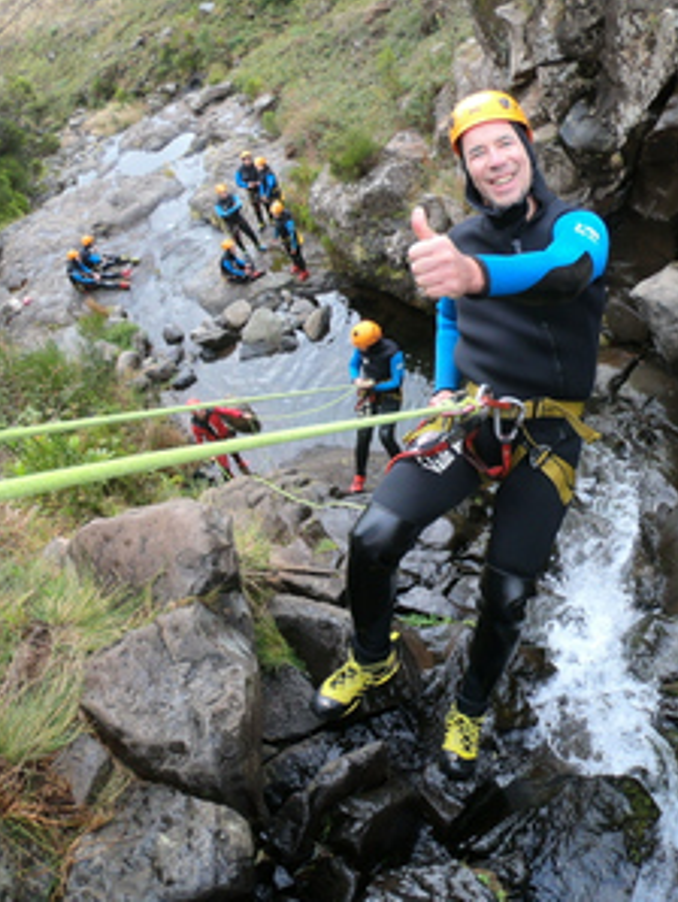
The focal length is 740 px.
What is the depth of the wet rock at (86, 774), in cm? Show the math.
Opposite edges: (66, 788), (109, 750)
True size ≈ 23.4 cm
Size in pixels = √((109 - 66)² + (788 - 750)²) = 57 px
Distance = focal length × true size / size in pixels = 740 × 23.4 / 57 = 303.8 cm
